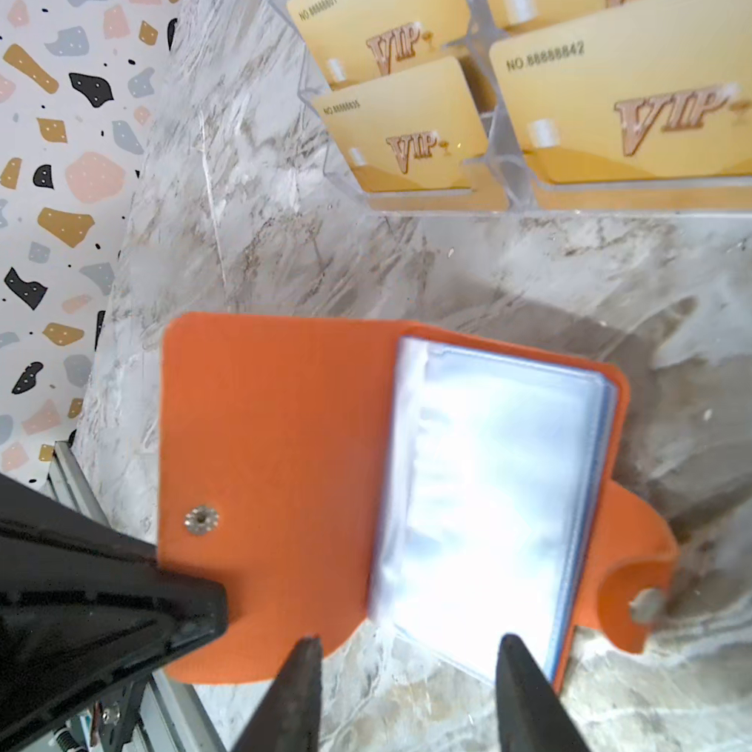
Q1. Would cropping away the left half of the photo leave the gold credit card at (682, 84) in it?
A1. yes

Q2. Swiping the gold credit card at (682, 84) away from the gripper: left or right, from the camera's view?
A2. right

